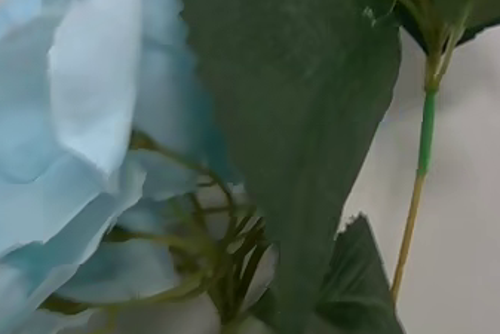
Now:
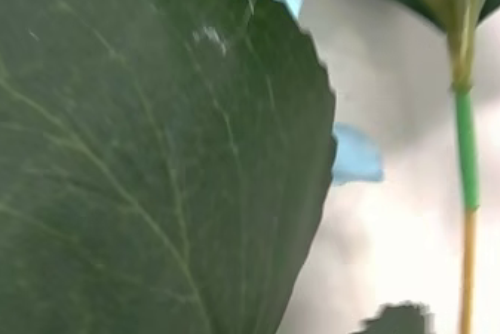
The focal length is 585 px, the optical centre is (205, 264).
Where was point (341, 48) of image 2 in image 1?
hidden
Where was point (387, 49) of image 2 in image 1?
hidden
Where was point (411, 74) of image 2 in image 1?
hidden
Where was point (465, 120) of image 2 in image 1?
[429, 113]
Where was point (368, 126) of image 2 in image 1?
hidden
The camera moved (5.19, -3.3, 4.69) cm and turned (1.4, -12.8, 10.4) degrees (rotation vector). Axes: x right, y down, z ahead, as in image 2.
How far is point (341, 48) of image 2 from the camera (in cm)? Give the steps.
Same point in image 1: hidden, so can't triangulate
Depth by eye ~ 18.4 cm
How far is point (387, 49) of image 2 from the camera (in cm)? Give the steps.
Same point in image 1: hidden, so can't triangulate
Depth by eye ~ 19.1 cm
